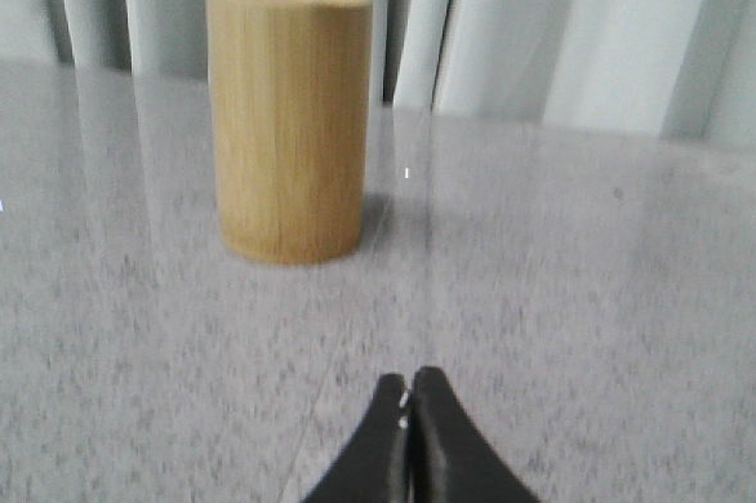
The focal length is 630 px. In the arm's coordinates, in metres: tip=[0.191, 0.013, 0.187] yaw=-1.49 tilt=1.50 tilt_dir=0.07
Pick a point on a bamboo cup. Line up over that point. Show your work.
Bamboo cup: at (289, 44)
Where the gripper would land: below the picture
Error right in the picture ≈ -0.058 m
Error up in the picture ≈ 0.204 m
Picture right, in the arm's axes = (cos(yaw), sin(yaw)) = (cos(-1.49), sin(-1.49)) = (0.081, -0.997)
Picture up, in the arm's axes = (-sin(yaw), cos(yaw)) = (0.997, 0.081)
Move = error right × picture right + error up × picture up = -0.058 × (0.081, -0.997) + 0.204 × (0.997, 0.081) = (0.199, 0.074) m
New position = tip + move = (0.191, 0.013) + (0.199, 0.074) = (0.390, 0.087) m
Distance to move = √(0.199² + 0.074²) = 0.212 m
Lined up before the move (within 0.02 m)? 0.212 ≥ 0.02, so no
